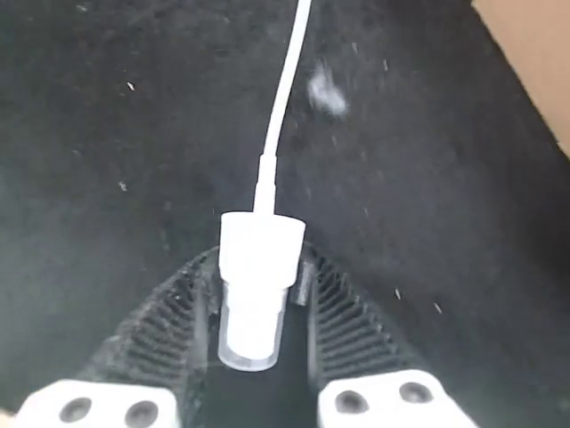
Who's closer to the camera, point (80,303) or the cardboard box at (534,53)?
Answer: The cardboard box at (534,53) is nearer.
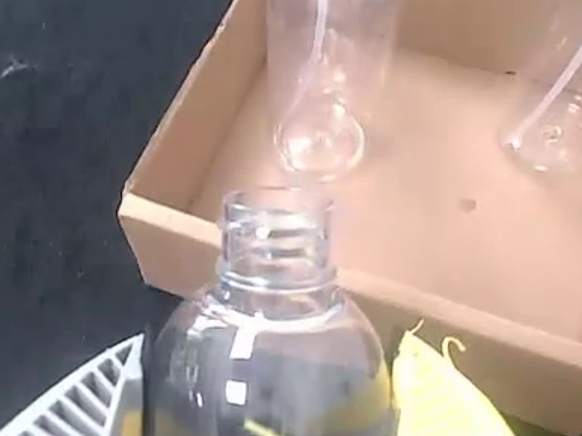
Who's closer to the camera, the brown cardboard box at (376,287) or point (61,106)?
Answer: The brown cardboard box at (376,287) is nearer.
